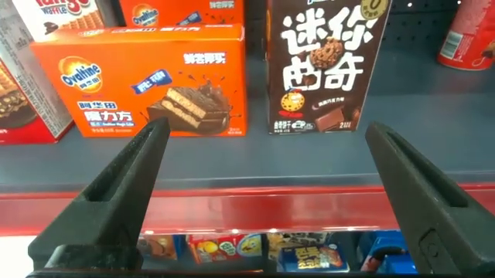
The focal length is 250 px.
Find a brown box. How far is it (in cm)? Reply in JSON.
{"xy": [325, 66], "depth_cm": 21.1}
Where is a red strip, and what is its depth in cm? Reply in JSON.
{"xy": [247, 208], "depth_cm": 21.2}
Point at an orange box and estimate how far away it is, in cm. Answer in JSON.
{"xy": [147, 81], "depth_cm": 22.0}
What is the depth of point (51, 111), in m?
0.25
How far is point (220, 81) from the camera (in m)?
0.21
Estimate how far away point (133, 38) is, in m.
0.20
